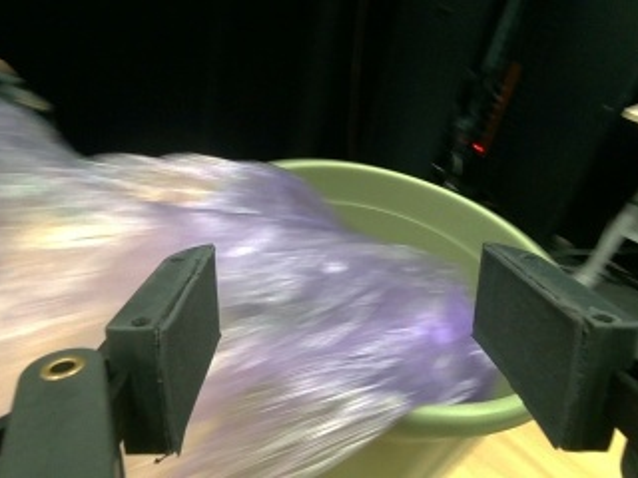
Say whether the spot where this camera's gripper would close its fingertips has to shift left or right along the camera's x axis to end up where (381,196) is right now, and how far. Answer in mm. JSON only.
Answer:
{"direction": "right", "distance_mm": 42}

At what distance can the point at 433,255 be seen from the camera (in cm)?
33.2

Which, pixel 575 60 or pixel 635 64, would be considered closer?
pixel 635 64

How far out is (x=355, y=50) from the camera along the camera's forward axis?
1.49m

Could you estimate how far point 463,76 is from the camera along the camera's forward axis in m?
1.45

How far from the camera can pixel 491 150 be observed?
1998 millimetres

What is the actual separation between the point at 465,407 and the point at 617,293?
2.00 m

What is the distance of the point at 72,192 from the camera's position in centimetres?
18.9

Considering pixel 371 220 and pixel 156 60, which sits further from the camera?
pixel 156 60

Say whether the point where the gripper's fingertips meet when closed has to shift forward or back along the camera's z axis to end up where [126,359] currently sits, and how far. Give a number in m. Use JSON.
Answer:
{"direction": "back", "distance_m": 0.045}

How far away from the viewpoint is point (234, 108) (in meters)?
1.50

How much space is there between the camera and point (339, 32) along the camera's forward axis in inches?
57.80

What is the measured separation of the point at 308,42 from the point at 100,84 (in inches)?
27.64

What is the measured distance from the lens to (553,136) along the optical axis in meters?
1.64

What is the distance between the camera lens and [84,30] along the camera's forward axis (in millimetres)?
1082

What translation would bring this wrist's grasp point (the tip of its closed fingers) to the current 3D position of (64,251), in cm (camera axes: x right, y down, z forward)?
(-11.0, -0.1, 6.1)

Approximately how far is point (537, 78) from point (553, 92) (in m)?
0.11

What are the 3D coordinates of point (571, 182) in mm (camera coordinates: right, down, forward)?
(903, -204, 1567)

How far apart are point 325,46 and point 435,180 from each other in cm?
75.4

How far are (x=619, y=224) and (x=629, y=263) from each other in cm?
30.4

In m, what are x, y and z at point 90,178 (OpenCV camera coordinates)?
(-0.106, -0.028, 0.198)

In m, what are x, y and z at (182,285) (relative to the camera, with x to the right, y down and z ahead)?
(-0.026, 0.009, 0.081)

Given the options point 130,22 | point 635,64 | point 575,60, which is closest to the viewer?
point 130,22

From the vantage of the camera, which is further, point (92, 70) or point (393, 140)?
point (393, 140)

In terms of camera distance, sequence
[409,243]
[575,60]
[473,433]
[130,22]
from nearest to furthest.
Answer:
[473,433] → [409,243] → [130,22] → [575,60]

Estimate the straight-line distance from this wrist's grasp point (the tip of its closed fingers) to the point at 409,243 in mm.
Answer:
236

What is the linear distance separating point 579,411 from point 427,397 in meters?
0.11
